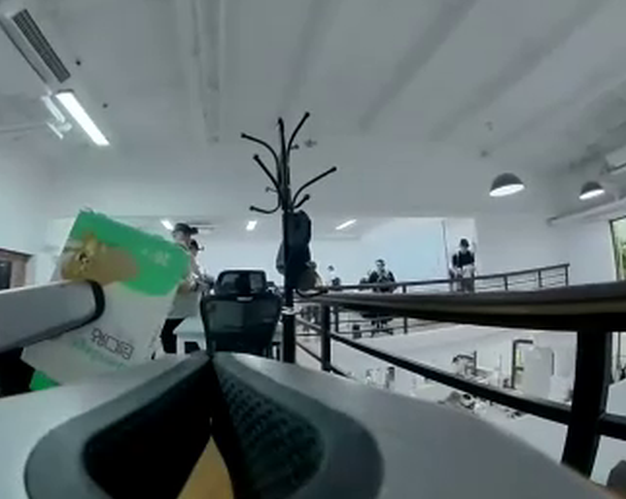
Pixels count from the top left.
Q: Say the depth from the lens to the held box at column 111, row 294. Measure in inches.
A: 5.5 in.
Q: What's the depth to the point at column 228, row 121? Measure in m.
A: 4.730 m.
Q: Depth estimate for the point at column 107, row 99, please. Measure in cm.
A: 326.7 cm.
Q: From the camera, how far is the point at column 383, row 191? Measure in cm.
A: 603.7 cm.
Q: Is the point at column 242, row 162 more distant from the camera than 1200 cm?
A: No.
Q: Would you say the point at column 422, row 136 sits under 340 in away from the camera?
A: Yes.
